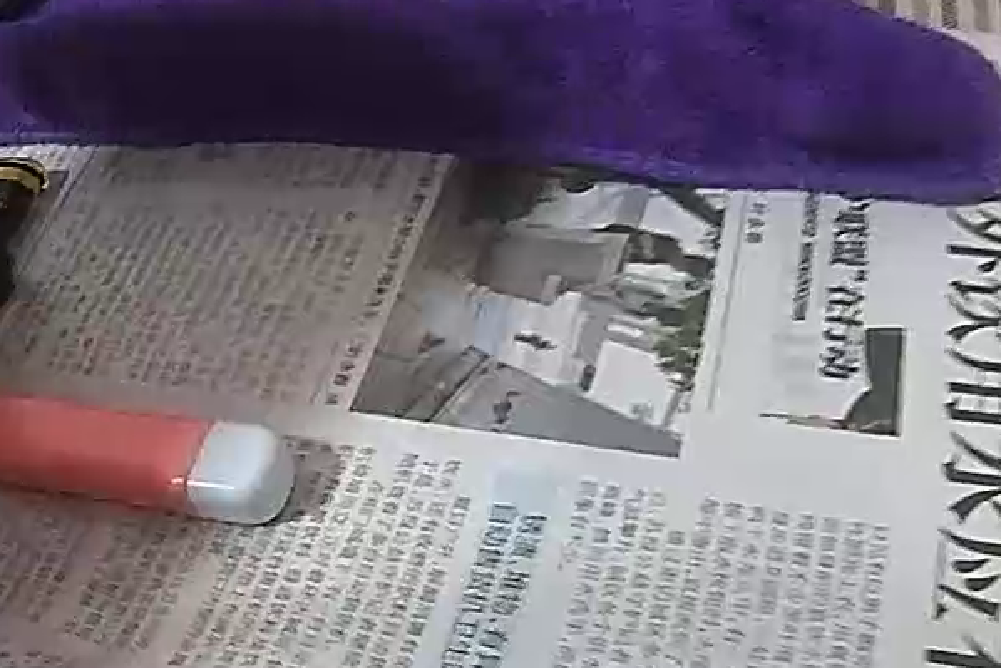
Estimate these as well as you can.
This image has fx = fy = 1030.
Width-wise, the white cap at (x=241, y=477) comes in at 2 cm.
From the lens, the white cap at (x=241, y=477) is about 17 cm away.
